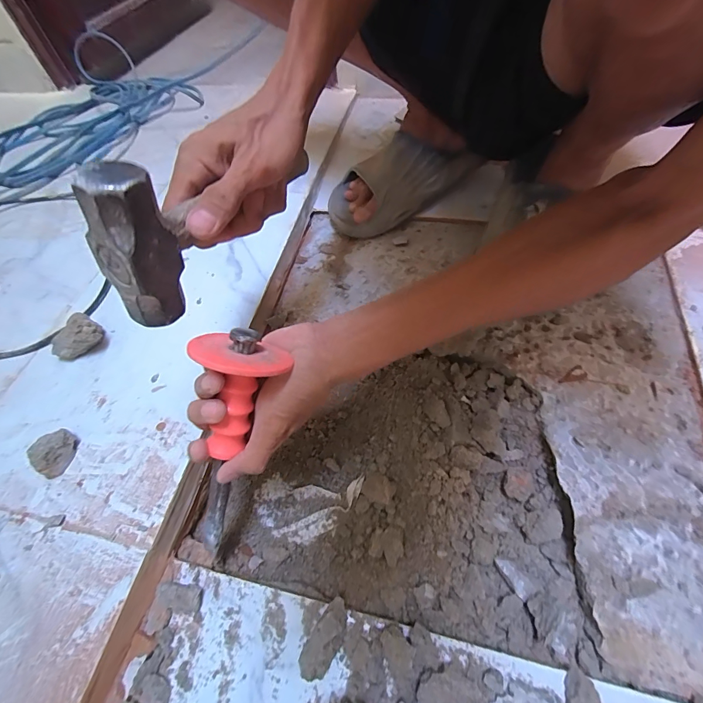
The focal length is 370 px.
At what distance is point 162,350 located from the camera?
43.1 cm

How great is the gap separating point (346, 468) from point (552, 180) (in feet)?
1.334

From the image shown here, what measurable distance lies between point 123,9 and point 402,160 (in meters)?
1.028

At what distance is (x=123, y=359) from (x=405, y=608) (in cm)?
39.7

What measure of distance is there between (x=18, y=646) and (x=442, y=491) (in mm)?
365

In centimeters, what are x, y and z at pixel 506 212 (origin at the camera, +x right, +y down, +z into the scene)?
(19.9, -17.8, 46.9)

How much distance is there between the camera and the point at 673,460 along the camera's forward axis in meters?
0.355

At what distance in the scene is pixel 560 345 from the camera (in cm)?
43.3

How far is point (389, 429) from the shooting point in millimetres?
405

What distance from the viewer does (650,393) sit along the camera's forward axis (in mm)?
393

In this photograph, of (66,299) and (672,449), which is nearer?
(672,449)

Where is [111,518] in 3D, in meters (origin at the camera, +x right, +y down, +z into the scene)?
(-0.217, 0.151, 0.330)

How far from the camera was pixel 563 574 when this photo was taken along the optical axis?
1.095 feet

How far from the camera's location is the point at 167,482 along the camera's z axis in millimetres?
345

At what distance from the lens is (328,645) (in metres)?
0.279

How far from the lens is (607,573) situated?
1.016ft

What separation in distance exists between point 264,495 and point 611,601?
0.333m

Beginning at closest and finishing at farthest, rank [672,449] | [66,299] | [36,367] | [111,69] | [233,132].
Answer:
[233,132] < [672,449] < [36,367] < [66,299] < [111,69]

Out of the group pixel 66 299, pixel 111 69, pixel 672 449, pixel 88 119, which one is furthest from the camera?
pixel 111 69

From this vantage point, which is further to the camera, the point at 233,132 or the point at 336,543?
the point at 336,543

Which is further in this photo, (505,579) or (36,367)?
(36,367)

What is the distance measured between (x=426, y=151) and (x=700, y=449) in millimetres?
475

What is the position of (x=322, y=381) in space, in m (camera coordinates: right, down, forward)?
(-0.023, 0.024, 0.288)
